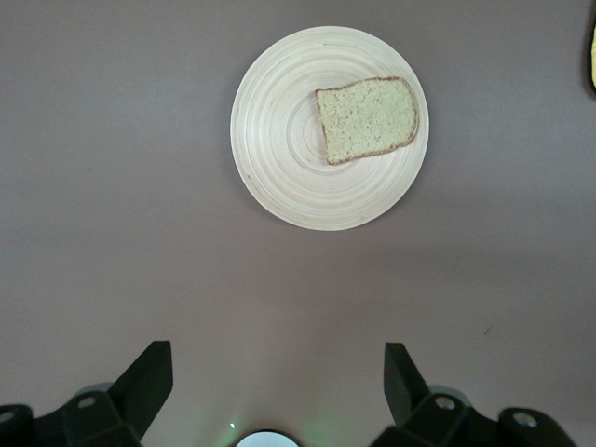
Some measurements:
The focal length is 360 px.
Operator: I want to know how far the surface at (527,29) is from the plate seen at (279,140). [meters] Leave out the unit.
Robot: 0.411
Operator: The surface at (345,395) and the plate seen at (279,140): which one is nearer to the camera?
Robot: plate seen at (279,140)
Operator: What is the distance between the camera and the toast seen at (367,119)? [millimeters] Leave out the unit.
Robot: 546
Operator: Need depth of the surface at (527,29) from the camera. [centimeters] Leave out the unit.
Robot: 54.1
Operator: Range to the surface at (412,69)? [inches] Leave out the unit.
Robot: 20.6
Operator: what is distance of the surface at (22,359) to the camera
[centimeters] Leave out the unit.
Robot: 70.3
